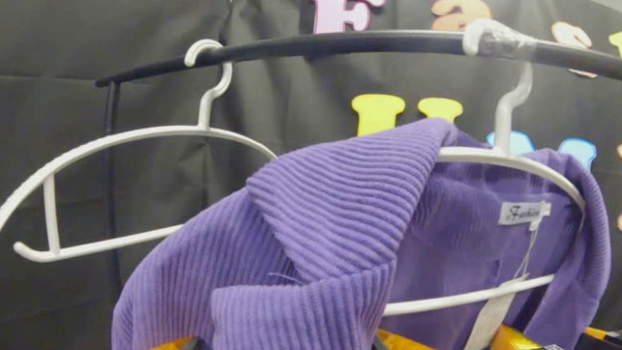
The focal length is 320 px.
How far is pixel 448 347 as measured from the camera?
0.178 m

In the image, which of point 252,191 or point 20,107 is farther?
point 20,107

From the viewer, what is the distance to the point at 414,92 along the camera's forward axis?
39.00 inches

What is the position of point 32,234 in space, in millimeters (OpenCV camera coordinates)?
(-766, 188, 582)

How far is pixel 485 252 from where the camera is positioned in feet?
0.588

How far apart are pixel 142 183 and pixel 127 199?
8.5 centimetres

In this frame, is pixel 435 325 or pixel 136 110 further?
pixel 136 110

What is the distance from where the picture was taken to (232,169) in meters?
1.086

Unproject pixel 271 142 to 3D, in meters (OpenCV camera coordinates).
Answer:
(-0.136, -0.128, 1.056)

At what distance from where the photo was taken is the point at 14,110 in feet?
1.787

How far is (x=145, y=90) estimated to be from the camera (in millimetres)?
926

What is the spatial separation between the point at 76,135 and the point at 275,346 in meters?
0.966

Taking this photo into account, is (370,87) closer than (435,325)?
No

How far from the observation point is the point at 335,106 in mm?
1052

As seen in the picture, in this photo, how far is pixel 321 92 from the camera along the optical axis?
3.514 feet

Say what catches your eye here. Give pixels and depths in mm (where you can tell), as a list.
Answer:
- empty white hanger [136,137]
- black rail [389,41]: 191 mm
- purple ribbed garment [321,234]: 96 mm

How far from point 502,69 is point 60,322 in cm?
177.5

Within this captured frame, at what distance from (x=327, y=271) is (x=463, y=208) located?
117mm
